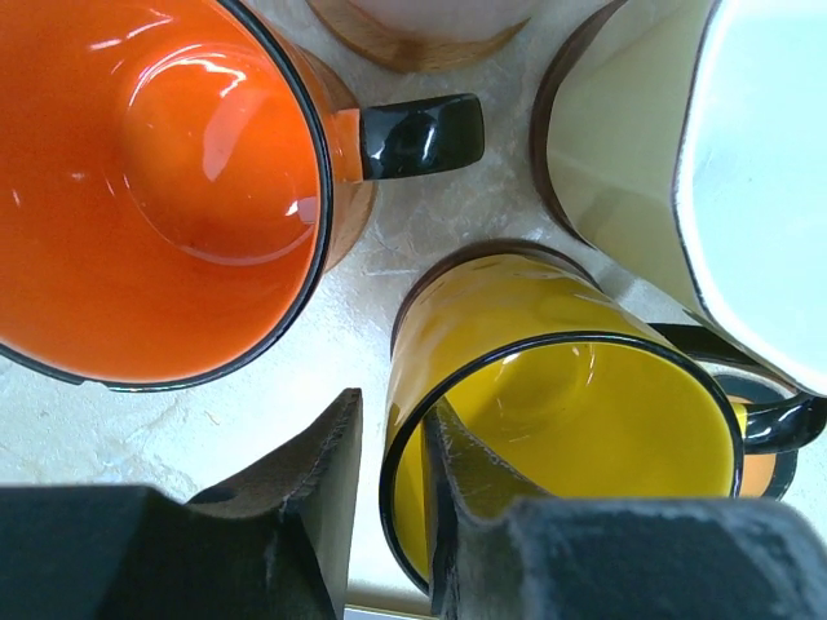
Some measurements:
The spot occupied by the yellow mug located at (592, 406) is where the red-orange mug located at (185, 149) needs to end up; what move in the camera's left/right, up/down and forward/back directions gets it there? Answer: right 144 mm / down 91 mm / forward 12 mm
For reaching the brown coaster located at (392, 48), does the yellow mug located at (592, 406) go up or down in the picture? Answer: up
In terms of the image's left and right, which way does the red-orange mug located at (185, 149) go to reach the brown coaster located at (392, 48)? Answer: right
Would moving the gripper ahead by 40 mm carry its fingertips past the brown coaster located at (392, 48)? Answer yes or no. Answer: no
